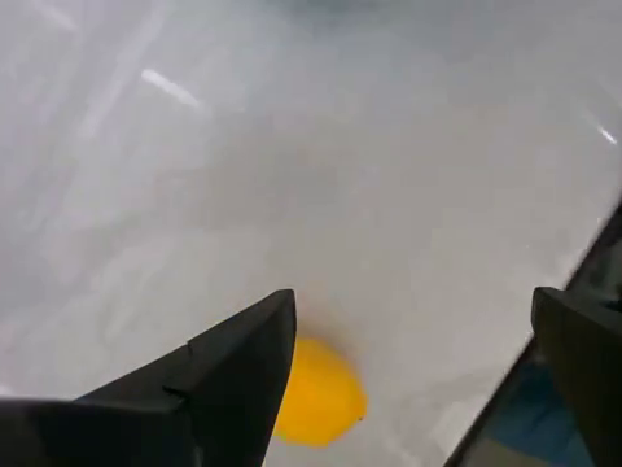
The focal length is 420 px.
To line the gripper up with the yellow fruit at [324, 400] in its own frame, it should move 3cm to the left and 9cm down.
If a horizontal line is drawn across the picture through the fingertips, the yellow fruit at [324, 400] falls below it.
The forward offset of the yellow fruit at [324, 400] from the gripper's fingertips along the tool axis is 7cm.
